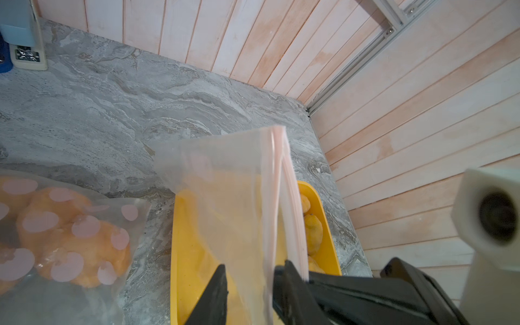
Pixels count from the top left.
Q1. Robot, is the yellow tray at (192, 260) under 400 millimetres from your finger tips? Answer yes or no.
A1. Yes

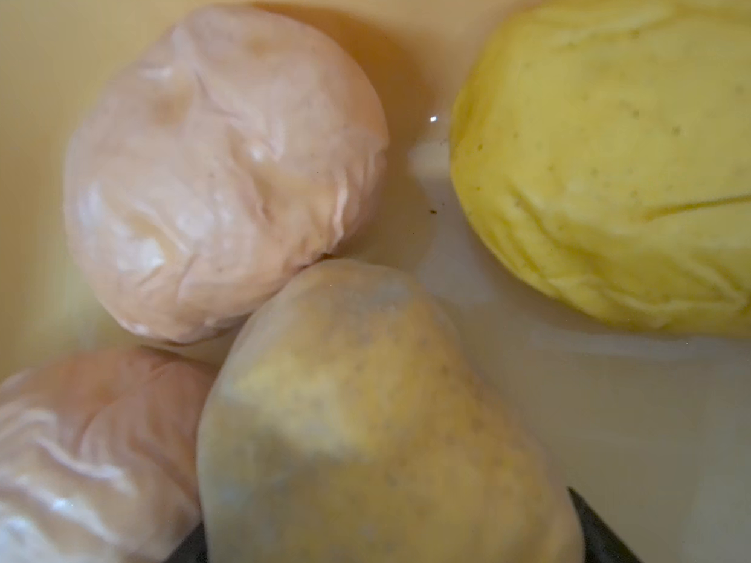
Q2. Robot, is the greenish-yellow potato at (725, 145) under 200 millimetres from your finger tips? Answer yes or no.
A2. Yes

